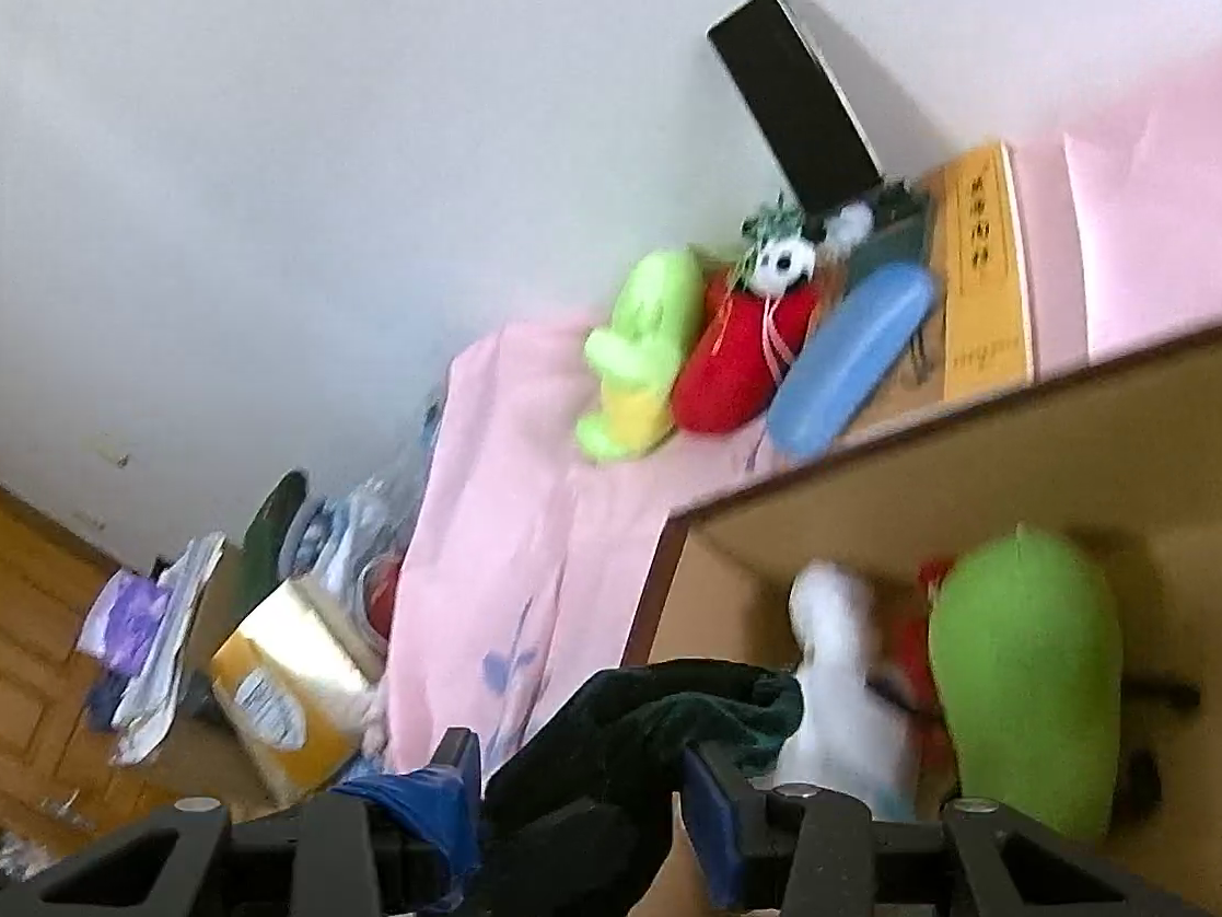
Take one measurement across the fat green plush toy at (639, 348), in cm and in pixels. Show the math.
Real span ≈ 18.8 cm
Edges: (607, 460), (667, 251)
Span in pixels = √((667 - 607)² + (460 - 251)²) = 217 px
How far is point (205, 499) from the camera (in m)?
1.583
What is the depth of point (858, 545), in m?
0.371
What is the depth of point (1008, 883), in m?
0.067
